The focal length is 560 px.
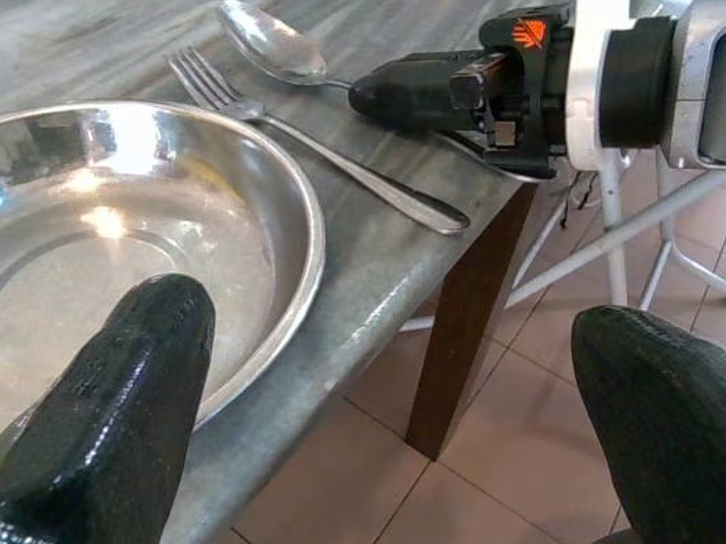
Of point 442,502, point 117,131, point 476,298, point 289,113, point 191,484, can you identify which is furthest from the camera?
point 442,502

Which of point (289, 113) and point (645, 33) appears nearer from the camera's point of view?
point (645, 33)

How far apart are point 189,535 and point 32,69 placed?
26.4cm

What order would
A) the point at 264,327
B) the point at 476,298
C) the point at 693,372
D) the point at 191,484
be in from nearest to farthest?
the point at 693,372 → the point at 191,484 → the point at 264,327 → the point at 476,298

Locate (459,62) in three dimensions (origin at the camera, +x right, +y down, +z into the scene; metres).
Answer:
(0.039, -0.086, 0.230)

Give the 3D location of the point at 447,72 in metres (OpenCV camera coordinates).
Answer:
(0.034, -0.082, 0.230)

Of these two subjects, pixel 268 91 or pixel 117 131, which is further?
pixel 268 91

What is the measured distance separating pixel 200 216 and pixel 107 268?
1.50 inches

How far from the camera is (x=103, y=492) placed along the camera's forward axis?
0.190 ft

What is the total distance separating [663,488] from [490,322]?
582 millimetres

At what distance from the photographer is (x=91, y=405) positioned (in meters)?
0.061

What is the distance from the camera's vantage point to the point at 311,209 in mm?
193

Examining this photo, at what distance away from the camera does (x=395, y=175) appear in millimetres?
242

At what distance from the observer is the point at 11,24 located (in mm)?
325

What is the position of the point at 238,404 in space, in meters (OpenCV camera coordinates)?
(-0.038, 0.040, 0.166)

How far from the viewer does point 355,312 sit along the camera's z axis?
19.2 centimetres

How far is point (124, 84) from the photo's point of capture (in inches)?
11.06

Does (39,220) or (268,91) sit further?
(268,91)

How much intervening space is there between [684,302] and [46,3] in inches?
49.55

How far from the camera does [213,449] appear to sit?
0.156 meters

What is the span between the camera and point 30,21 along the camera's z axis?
0.329 meters

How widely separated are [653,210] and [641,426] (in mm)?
865

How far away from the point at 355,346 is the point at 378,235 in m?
0.052
